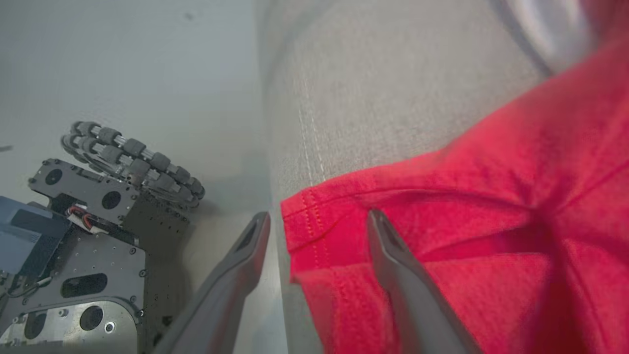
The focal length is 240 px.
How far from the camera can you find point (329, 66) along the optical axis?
0.165m

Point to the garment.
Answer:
(467, 171)

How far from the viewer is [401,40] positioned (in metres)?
0.158

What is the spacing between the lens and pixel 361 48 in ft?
0.539

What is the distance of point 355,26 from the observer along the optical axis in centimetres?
17.3

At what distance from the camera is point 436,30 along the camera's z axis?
155 millimetres
